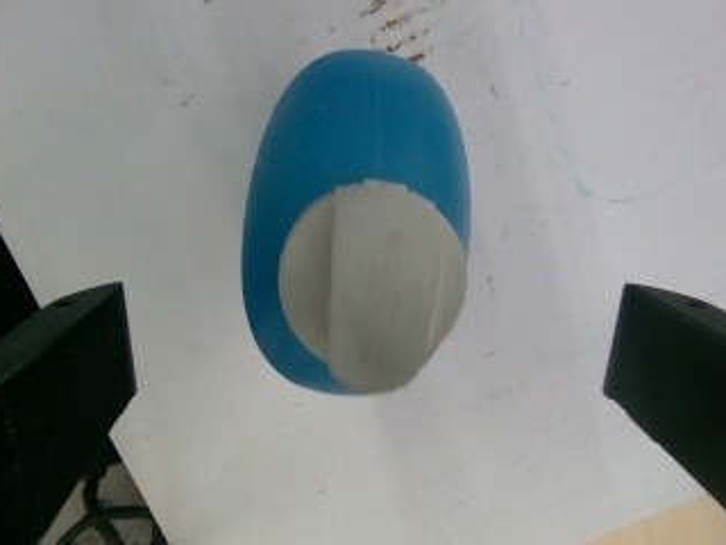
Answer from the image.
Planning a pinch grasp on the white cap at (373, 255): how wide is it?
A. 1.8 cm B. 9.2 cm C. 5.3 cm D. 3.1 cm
D
